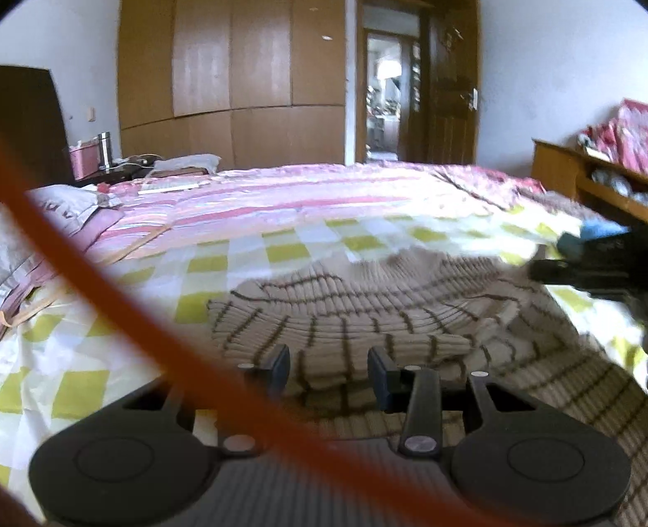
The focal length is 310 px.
- Is pixel (x=460, y=191) further away from the camera than pixel (x=361, y=132)? Write 1 for yes and 0 for no.
- 0
- Range to pixel (x=278, y=150)?
- Pixel (x=278, y=150) sits about 208.9cm away.
- Tell me the distance from the viewpoint to pixel (x=119, y=135).
- It's 170.1cm away.
- Could you check if pixel (x=171, y=304) is closer to the camera than 10cm? Write 1 for yes and 0 for no.
- 0
- Next, the distance between pixel (x=404, y=188) and pixel (x=278, y=150).
- They're about 150.0cm apart.
- So how far away from us is pixel (x=404, y=188) in this picture?
- Roughly 82.3cm.
